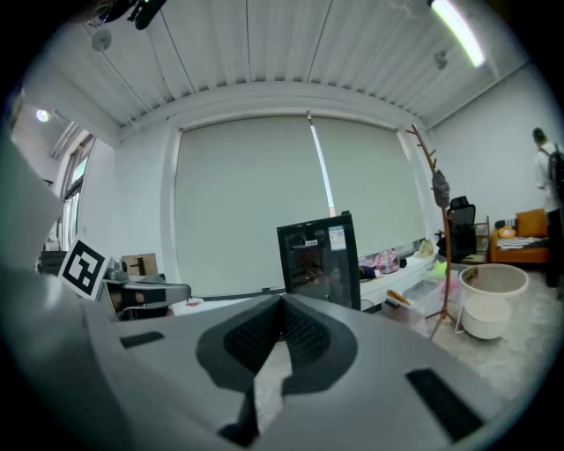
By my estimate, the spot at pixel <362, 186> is 1.49m from the camera.
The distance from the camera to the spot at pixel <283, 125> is 1.44m.
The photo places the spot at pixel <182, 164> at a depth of 1.28m.
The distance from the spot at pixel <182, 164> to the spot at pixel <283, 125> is 1.32m.
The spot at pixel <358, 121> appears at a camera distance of 1.56m.
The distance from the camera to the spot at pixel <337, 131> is 1.52m.
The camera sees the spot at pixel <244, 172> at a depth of 1.35m.
